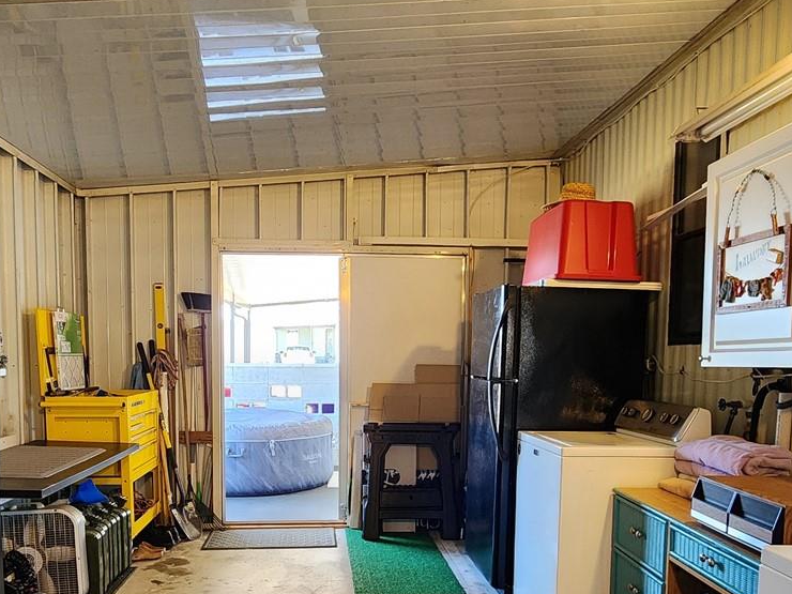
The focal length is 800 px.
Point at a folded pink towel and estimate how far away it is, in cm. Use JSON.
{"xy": [733, 457], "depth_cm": 250.3}
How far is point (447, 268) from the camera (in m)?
4.87
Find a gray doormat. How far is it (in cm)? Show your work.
Pixel: (274, 538)
Opposite edges: (206, 539), (334, 536)
Apparent size = sqrt((334 - 206)**2 + (539 - 536)**2) = 128 px
Physical size ~ 74.5 cm
Depth = focal length * physical size / apparent size = 800 * 74.5 / 128 = 465.6 cm
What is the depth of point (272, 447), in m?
5.57
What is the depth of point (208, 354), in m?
4.84
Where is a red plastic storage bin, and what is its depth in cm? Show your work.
Pixel: (582, 243)
Opposite edges: (526, 252), (631, 234)
Apparent size = sqrt((631 - 526)**2 + (252 - 234)**2) = 107 px
Physical size ~ 46.9 cm
Depth = focal length * physical size / apparent size = 800 * 46.9 / 107 = 350.7 cm
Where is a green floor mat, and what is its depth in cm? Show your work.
Pixel: (400, 567)
Opposite edges: (348, 556), (466, 591)
Apparent size = sqrt((466 - 348)**2 + (591 - 556)**2) = 123 px
Physical size ~ 63.5 cm
Depth = focal length * physical size / apparent size = 800 * 63.5 / 123 = 413.0 cm
